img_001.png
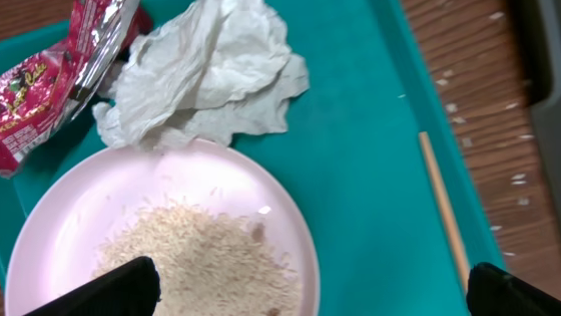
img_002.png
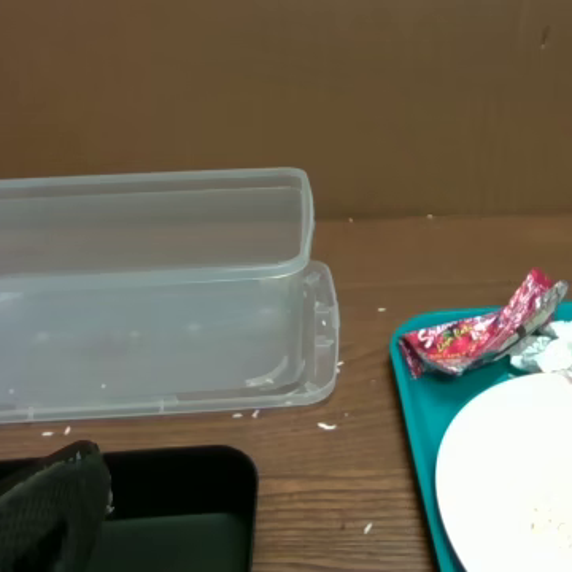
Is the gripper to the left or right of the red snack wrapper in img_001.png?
right
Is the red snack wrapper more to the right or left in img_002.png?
right
